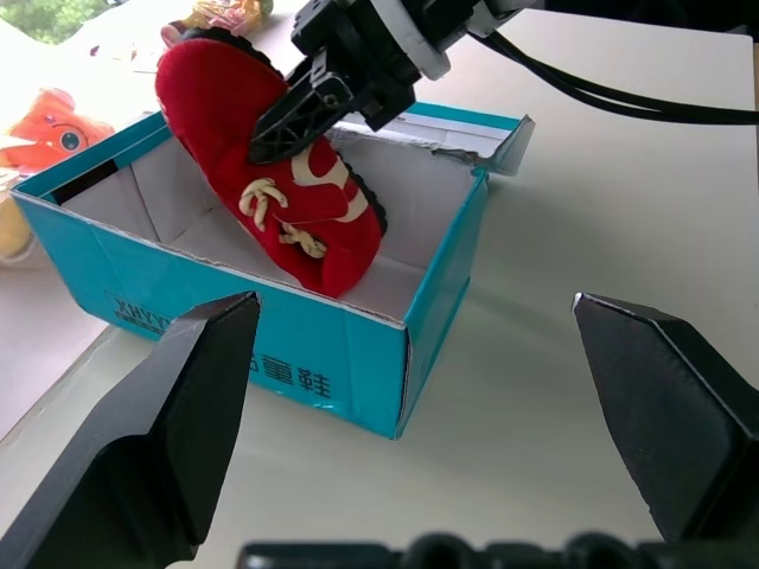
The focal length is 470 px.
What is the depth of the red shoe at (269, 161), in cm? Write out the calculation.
Physical size ≈ 15.1 cm
Edge pixels: (178, 44), (360, 278)
Size in the image = sqrt((360 - 178)^2 + (278 - 44)^2) = 296 px
Depth = focal length * physical size / size in the image = 470 * 15.1 / 296 = 24.0 cm
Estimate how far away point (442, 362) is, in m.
0.27
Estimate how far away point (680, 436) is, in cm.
6.9
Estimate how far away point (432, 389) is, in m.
0.26
